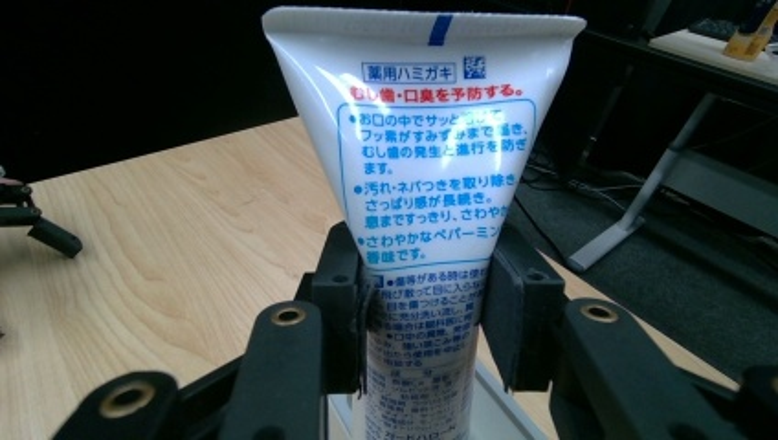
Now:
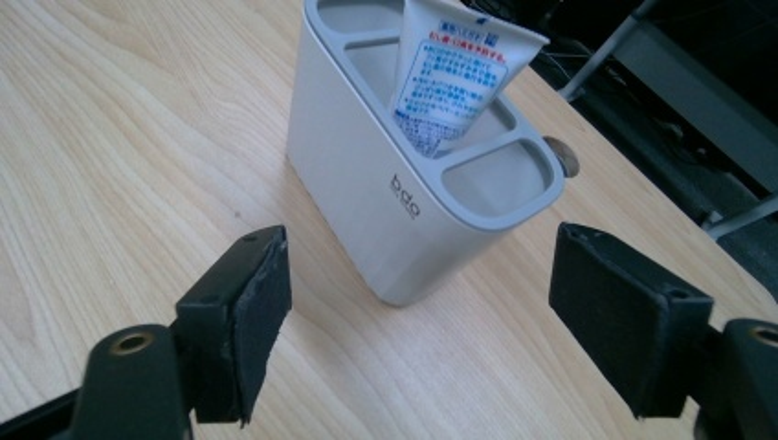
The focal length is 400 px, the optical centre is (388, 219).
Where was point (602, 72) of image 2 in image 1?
[659, 196]
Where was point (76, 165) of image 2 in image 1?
out of view
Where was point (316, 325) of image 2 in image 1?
out of view
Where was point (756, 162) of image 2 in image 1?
out of view
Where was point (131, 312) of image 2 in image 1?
out of view
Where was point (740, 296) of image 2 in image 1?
out of view
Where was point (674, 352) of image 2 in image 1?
on the gripper
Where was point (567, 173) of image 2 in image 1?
hidden
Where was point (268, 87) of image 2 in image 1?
hidden
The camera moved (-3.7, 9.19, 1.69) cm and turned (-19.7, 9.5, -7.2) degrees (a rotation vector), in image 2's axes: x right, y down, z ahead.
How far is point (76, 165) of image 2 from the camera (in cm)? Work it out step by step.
Match in image 1: out of view, so can't triangulate
Depth ≈ 23.1 cm
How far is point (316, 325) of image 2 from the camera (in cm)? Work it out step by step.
Match in image 1: out of view, so can't triangulate
Depth ≈ 23.1 cm
